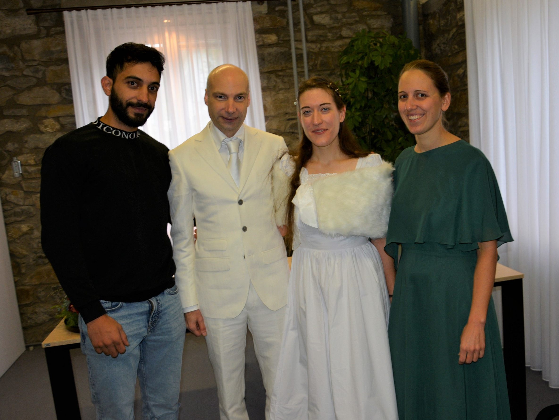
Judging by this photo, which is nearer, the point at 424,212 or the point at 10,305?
the point at 424,212

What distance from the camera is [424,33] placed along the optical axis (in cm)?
392

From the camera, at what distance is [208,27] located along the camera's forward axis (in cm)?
389

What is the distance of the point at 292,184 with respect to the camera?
182 centimetres

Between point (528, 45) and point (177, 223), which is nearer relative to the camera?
point (177, 223)

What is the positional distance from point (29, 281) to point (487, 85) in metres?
3.94

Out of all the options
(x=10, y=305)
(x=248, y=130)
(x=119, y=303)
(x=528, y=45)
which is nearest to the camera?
(x=119, y=303)

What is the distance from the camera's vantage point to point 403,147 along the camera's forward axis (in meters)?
3.43

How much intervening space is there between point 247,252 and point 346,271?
403mm

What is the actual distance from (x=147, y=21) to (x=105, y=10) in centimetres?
35

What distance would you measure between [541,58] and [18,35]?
12.8ft

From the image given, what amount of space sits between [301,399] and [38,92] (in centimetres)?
339

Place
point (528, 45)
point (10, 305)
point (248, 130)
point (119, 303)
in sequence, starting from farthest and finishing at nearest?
point (10, 305), point (528, 45), point (248, 130), point (119, 303)

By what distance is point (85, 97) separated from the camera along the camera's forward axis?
3830mm

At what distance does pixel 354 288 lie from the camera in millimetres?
1700

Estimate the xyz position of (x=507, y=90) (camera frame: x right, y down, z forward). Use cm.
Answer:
(144, -76, 284)

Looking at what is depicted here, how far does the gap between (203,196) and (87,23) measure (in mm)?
2773

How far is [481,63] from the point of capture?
3.03 m

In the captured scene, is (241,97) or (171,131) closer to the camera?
(241,97)

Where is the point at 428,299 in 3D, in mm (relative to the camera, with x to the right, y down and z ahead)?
(533, 321, 1608)

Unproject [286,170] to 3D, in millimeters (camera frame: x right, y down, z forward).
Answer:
(31, -165, 1880)

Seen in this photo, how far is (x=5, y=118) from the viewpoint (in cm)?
378

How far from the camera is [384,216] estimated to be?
5.71 ft
